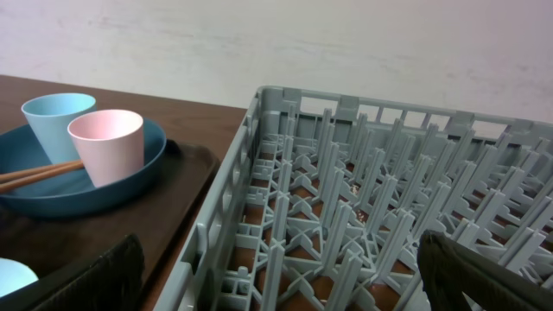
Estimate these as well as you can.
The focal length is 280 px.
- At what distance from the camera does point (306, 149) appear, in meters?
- 0.451 meters
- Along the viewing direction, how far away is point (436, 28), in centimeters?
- 49.4 centimeters
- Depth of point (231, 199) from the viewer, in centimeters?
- 26.6 centimeters
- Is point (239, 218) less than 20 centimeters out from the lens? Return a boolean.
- false
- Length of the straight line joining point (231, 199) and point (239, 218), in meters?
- 0.055 meters
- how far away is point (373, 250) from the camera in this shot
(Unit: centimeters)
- 29.4 centimeters
